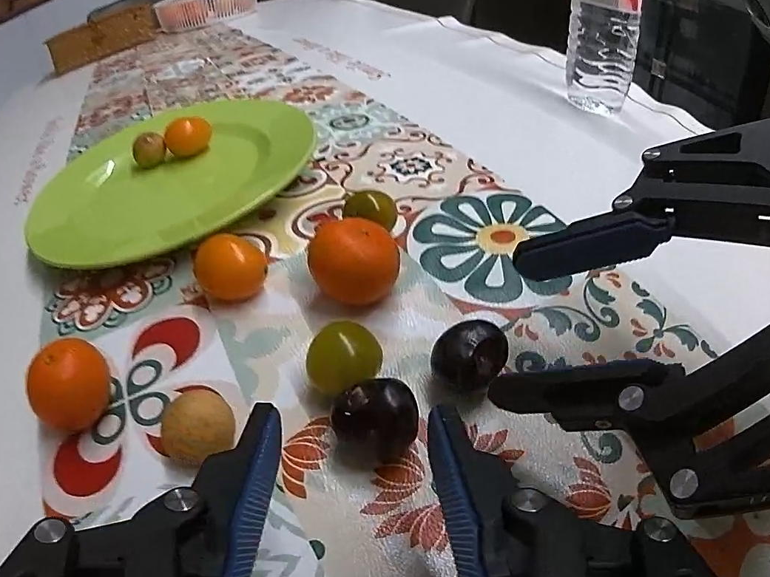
Q: With the origin at the large orange at (354, 260) and x increasing to the right in the image, is the small orange fruit at (189, 136)'s x coordinate positive or negative?
A: Negative
Q: In a list sorted by increasing x-coordinate, would an object exactly at the image centre come before or after the wicker box at (99, 38)?
A: After
Q: A person facing the same way as the camera: which side of the small green fruit at (148, 151) is the large orange at (354, 260) on for them, left or right?
A: Right
